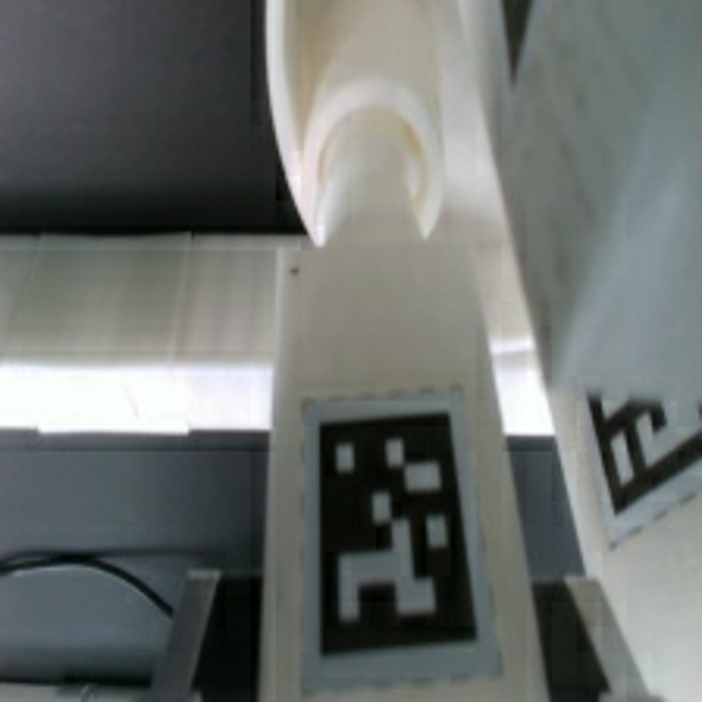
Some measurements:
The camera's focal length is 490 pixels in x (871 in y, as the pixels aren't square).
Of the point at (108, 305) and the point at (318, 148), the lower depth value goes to the point at (318, 148).
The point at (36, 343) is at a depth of 150 mm.
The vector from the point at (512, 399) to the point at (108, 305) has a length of 125 mm.
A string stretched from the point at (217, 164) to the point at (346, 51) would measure 66 mm.
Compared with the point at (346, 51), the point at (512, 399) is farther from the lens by 49 mm.
